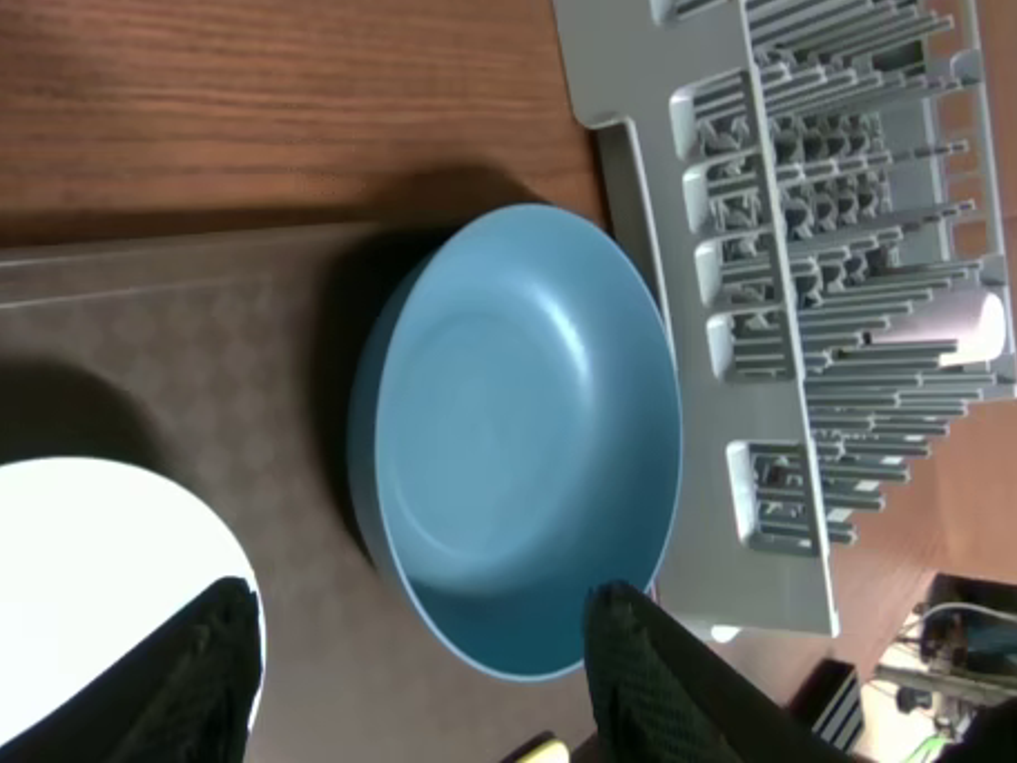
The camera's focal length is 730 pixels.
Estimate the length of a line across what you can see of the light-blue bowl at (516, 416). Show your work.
Real span ≈ 19.6 cm
Edge pixels: (515, 208), (515, 679)
Span in the image = 679 − 208 = 471 px
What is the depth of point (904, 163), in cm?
69.2
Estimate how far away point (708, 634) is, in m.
0.432
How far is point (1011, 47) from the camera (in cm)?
68.4
